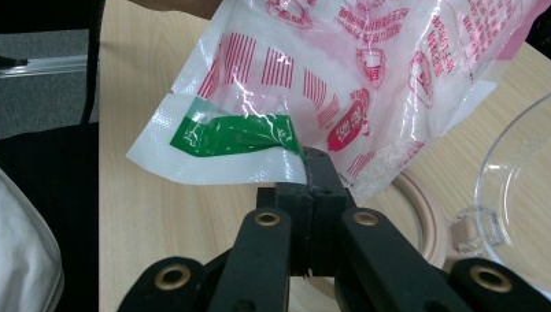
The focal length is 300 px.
Between the green strip at pixel x=240, y=134 and point x=389, y=70, the object deeper in the scene is point x=389, y=70.
The distance from the camera to point x=128, y=138 is 264mm.
The z-distance from the camera to point x=70, y=37 is 1201mm.
Seen from the camera, point x=258, y=162 lies at a depth of 100mm.
Of the two, point x=454, y=67 and point x=503, y=273, the one nearest the camera is point x=503, y=273.
The depth at point x=55, y=73 is 1114mm.
A straight line from point x=258, y=162 to the green strip at pixel x=240, y=134 would be 13mm long.
Measured in 3D, the distance from point x=389, y=70 to point x=503, y=273 is 91mm.
